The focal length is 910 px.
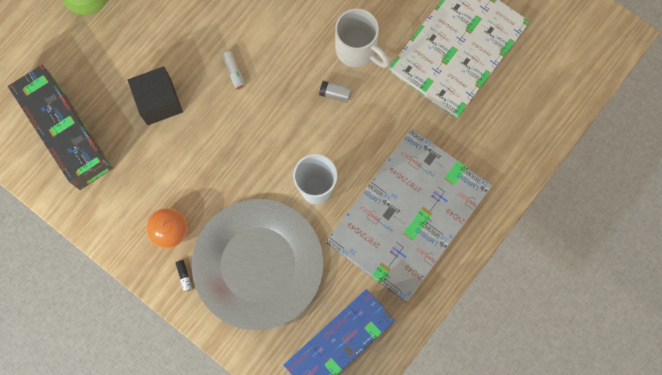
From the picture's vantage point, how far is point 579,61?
61.40 inches

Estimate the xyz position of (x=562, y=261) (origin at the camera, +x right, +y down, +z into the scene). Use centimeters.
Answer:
(57.6, 18.4, 227.0)

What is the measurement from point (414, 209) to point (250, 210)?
26.8 cm

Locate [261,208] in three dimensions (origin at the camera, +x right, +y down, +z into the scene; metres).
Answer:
(-0.115, 0.035, 1.496)

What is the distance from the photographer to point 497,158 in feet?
5.00

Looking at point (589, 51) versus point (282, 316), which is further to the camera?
point (589, 51)

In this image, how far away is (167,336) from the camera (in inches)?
88.12

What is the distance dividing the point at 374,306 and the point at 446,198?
227 millimetres

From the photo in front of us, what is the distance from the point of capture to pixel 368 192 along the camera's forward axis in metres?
1.49

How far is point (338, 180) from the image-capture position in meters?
1.52

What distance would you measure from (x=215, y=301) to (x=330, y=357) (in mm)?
222

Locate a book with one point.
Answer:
[408,215]

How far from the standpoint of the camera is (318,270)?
4.829 feet

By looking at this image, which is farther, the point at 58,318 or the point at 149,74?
the point at 58,318

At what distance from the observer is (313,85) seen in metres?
1.55

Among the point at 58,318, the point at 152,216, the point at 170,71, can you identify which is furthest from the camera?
the point at 58,318

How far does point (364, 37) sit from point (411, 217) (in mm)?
328

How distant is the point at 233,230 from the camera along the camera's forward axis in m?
1.49
